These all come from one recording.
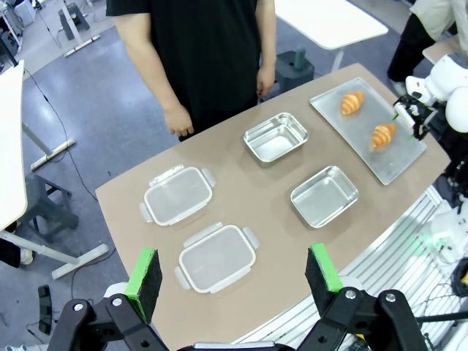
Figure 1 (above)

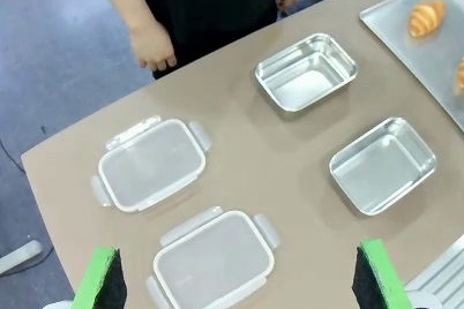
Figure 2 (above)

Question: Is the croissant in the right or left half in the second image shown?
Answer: Right.

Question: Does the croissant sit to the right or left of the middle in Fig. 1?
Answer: Right.

